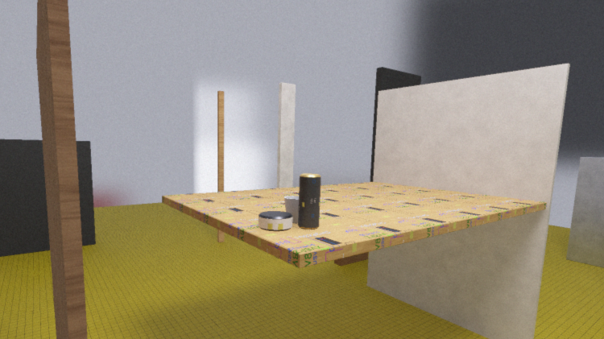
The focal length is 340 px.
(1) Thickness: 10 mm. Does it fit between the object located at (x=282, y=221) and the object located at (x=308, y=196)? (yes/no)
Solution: Yes
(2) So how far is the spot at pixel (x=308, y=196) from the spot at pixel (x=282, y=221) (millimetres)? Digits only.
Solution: 89
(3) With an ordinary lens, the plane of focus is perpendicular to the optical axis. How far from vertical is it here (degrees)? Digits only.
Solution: 4
